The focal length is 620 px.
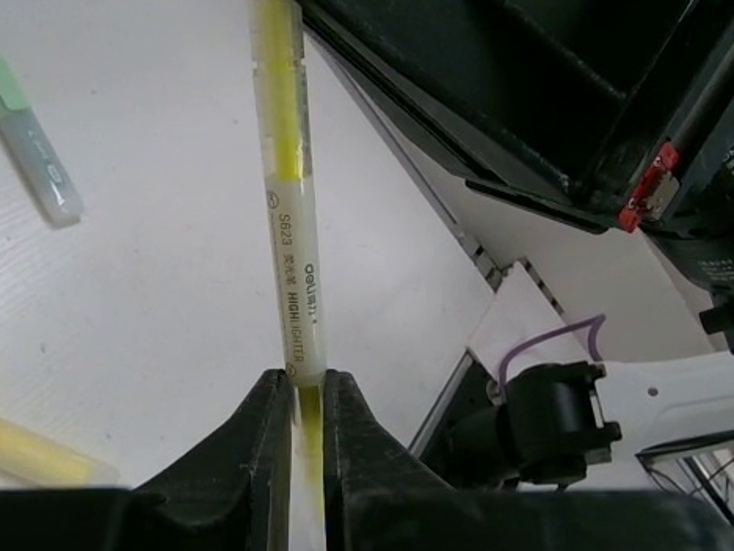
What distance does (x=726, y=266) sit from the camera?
0.691 ft

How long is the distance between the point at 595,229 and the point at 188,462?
0.370 feet

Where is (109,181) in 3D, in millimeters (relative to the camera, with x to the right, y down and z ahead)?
(-180, -66, 423)

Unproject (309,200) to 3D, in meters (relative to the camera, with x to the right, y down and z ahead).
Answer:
(-0.012, -0.016, 0.129)

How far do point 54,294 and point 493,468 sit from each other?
35.3 centimetres

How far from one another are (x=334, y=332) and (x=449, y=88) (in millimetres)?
401

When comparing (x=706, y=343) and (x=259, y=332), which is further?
(x=706, y=343)

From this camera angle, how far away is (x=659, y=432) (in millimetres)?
427

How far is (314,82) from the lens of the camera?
25.29 inches

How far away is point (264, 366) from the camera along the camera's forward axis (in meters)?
0.449

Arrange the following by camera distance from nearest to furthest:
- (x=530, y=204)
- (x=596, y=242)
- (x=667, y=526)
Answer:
(x=667, y=526)
(x=530, y=204)
(x=596, y=242)

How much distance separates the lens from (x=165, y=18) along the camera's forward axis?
0.530m

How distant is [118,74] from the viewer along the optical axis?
1.538 ft

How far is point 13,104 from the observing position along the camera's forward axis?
0.386 m

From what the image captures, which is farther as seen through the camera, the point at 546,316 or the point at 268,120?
the point at 546,316

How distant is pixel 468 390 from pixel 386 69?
50.7cm

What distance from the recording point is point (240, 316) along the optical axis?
1.487 ft

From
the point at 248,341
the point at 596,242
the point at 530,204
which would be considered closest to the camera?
the point at 530,204

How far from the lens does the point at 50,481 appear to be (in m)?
0.311

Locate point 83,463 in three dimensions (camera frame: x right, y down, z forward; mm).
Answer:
(-158, 105, 329)

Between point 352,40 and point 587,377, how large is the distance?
1.282 feet

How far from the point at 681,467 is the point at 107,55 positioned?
0.859m

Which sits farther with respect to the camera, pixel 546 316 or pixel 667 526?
pixel 546 316
